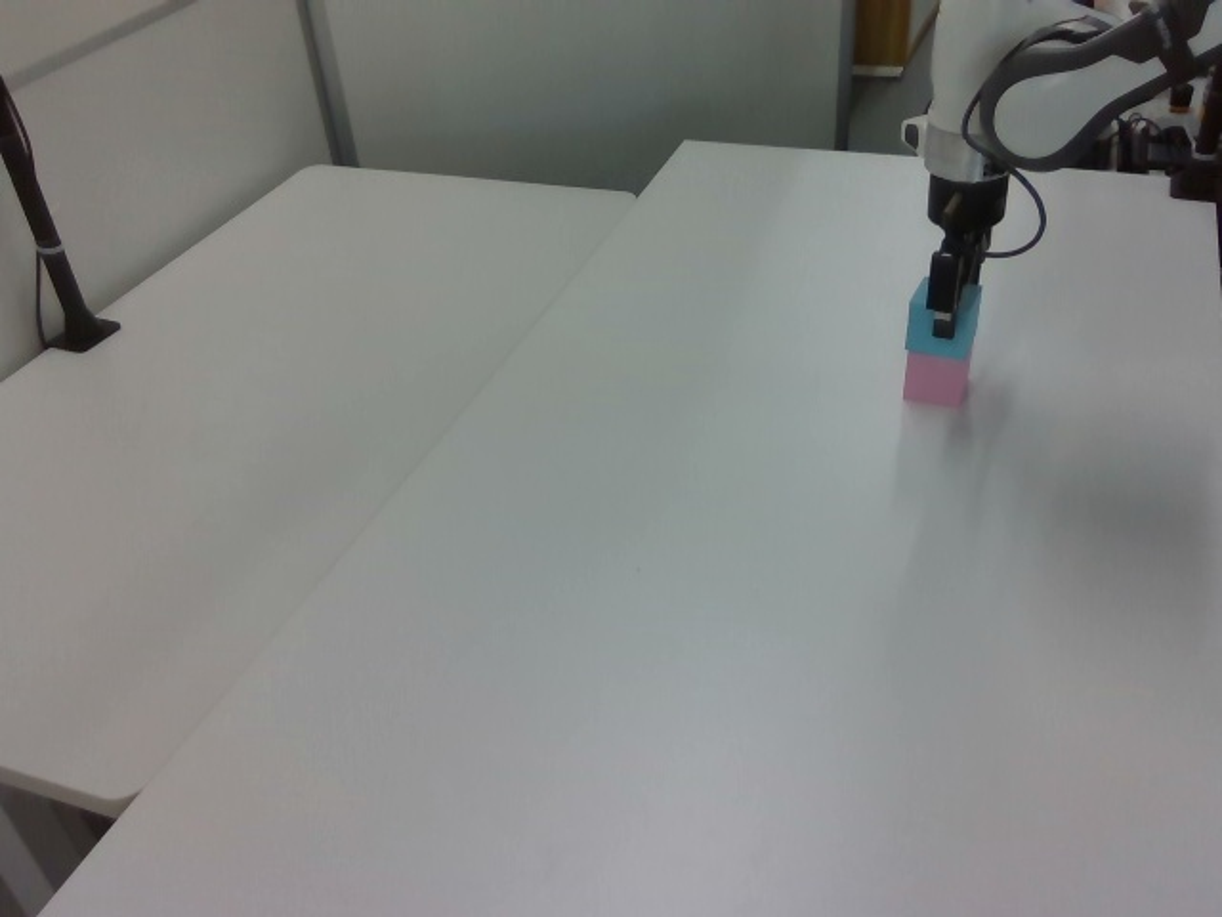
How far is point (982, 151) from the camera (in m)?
1.09
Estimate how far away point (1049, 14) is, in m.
1.01
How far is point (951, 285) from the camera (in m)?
1.15
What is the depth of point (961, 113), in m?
1.08
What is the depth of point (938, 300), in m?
1.17
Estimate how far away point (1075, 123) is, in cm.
94.3
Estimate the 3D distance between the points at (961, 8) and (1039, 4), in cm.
6.5
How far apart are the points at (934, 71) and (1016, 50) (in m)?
0.07
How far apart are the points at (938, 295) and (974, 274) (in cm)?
10.0
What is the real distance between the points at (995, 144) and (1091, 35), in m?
0.12
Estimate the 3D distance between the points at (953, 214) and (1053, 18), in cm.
20.0
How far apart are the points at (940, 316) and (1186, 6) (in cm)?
38.5
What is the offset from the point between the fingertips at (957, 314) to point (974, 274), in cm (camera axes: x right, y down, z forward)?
2.2, -4.5, 1.1
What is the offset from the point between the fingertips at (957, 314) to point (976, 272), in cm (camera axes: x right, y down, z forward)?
2.3, -4.6, 0.9
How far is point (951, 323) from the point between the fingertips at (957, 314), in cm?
5.4
